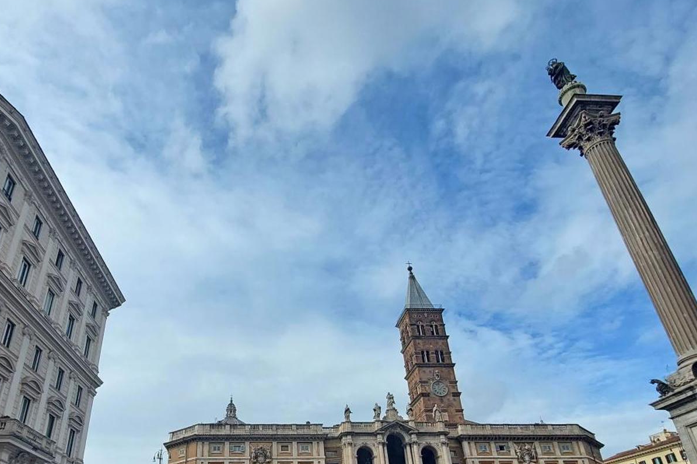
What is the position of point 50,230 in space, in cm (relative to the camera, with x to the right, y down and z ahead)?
(-1756, -8, 2851)

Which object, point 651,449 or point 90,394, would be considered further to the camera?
point 651,449

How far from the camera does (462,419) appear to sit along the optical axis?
72.9 metres

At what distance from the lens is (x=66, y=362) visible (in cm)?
2899

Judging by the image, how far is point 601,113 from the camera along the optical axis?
27.5m

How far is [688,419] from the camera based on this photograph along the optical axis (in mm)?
19444

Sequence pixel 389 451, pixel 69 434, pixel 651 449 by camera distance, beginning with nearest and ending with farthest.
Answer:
1. pixel 69 434
2. pixel 389 451
3. pixel 651 449

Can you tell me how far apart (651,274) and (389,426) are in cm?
4580

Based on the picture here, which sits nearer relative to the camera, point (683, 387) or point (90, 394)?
point (683, 387)

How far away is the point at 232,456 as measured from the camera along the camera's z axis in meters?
58.0

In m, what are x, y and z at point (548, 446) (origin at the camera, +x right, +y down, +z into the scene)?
(24.54, 27.21, 66.87)

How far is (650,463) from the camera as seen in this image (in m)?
82.3

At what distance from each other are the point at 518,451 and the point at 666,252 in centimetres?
5068

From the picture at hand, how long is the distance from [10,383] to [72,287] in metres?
9.60

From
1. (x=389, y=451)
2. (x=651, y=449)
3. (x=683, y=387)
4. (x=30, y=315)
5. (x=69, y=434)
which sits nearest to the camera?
(x=683, y=387)

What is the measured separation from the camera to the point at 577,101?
27476 mm

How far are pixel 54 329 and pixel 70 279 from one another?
4625 millimetres

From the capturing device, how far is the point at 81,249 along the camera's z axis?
32143mm

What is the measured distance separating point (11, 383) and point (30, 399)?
2563 mm

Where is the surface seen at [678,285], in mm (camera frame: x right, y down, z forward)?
(12486, 2246, 22035)

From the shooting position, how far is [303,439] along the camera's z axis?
6092 centimetres

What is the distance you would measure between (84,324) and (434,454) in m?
46.8
